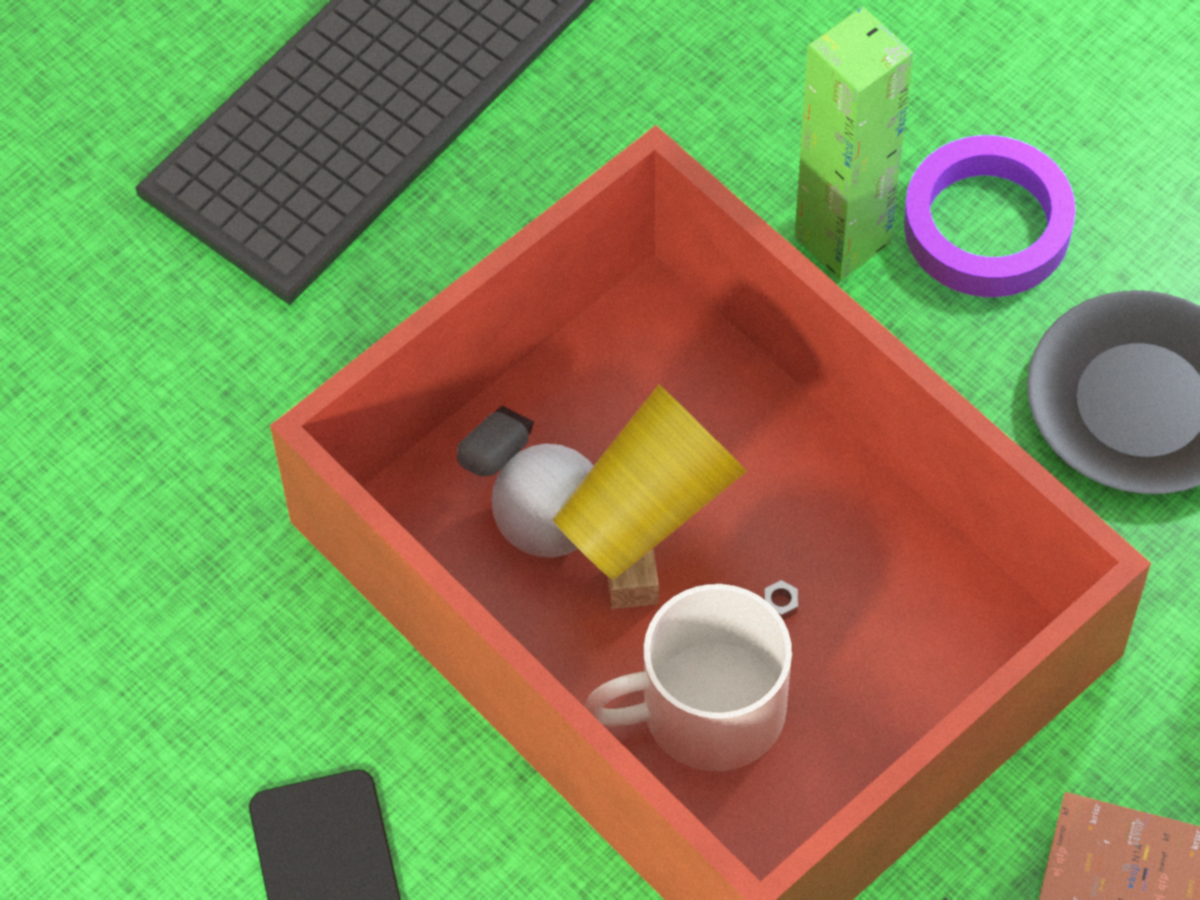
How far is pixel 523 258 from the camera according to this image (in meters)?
1.90

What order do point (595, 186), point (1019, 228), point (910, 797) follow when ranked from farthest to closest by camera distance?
1. point (1019, 228)
2. point (595, 186)
3. point (910, 797)

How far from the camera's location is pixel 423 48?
2.09 m

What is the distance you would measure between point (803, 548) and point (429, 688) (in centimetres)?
23.8

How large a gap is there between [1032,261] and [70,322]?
0.60 metres

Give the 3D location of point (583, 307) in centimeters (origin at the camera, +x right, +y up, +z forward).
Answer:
(-1.0, 8.8, 200.9)

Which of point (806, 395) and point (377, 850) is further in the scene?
point (806, 395)

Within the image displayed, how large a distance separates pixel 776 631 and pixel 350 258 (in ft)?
1.29

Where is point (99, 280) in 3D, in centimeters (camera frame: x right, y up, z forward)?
(-31.3, 10.6, 203.2)

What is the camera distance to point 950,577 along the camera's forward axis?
6.302 ft

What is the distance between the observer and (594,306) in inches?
79.30

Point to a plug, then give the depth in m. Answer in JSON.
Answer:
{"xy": [494, 442], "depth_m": 1.895}

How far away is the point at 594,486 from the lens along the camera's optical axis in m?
1.84

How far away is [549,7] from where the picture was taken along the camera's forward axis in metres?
2.11

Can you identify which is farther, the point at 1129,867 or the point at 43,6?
the point at 43,6

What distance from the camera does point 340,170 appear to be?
2.05 meters

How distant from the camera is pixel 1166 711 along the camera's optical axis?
6.171ft

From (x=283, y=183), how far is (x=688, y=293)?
0.870ft
